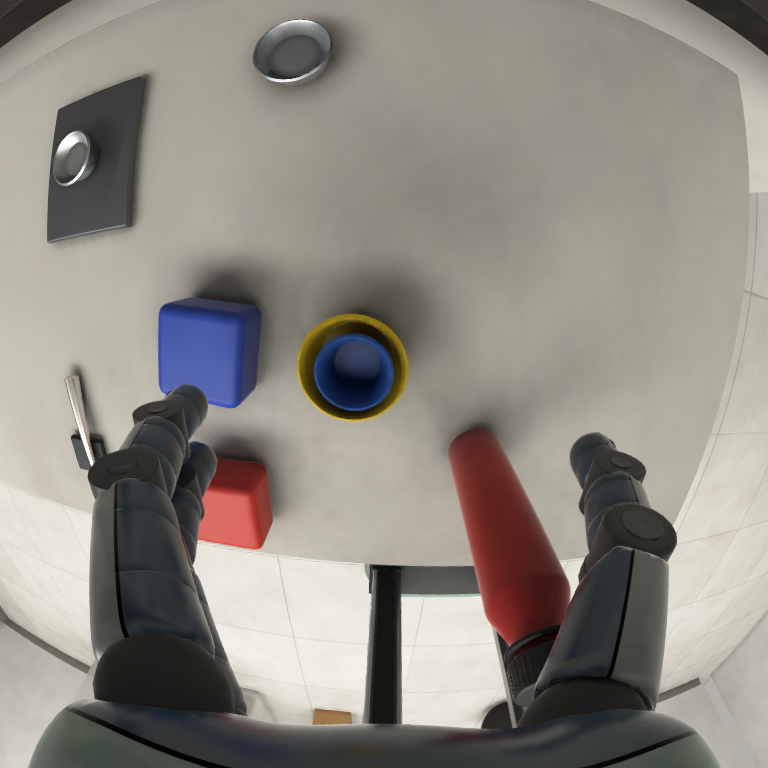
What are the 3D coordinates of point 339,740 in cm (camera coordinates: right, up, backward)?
(-0.4, -3.4, -2.4)

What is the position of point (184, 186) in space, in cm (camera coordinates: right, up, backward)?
(-11.2, 11.1, -17.2)

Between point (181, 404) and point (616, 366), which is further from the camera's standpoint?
point (616, 366)

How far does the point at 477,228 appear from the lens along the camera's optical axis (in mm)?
179

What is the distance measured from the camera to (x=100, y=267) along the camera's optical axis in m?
0.19

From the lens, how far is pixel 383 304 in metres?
0.19

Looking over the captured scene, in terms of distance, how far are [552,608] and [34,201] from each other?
376mm

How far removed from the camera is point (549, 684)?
0.04 m

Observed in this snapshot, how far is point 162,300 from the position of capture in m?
0.19

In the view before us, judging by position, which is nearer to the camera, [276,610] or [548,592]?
[548,592]

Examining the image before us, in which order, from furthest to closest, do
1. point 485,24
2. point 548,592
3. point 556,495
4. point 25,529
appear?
point 25,529 > point 556,495 > point 485,24 > point 548,592

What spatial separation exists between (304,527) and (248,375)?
0.12 meters

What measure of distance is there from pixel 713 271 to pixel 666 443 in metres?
0.12

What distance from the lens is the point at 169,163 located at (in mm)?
167

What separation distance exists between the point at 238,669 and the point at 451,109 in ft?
8.59

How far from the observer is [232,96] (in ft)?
0.51

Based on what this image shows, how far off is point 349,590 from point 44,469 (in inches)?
55.39

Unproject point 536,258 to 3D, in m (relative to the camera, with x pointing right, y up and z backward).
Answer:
(0.081, 0.067, -0.182)

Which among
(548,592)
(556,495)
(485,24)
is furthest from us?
(556,495)

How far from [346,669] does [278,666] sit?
0.40 metres

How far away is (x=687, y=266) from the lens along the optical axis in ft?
0.58

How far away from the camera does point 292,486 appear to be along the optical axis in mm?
231
